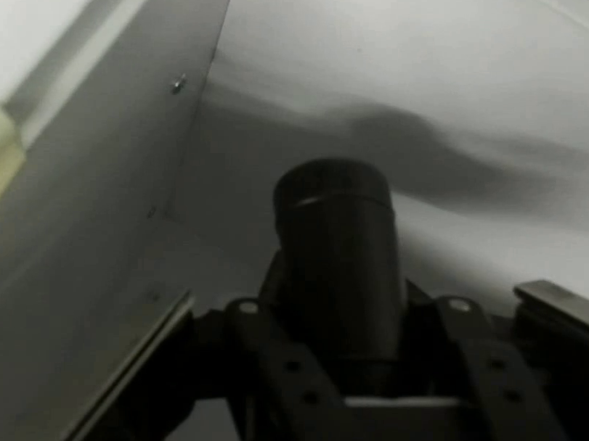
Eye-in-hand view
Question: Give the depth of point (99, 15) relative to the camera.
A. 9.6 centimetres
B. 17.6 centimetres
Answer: A

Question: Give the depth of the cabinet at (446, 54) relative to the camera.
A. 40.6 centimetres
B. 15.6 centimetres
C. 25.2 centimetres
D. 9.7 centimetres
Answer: B

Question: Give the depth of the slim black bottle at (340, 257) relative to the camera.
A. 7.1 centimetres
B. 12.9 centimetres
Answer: B

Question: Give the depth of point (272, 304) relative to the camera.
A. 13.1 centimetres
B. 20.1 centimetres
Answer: A

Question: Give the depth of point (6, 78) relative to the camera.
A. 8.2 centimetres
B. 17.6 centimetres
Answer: A

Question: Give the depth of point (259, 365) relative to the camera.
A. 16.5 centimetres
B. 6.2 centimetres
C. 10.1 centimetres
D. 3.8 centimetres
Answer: C

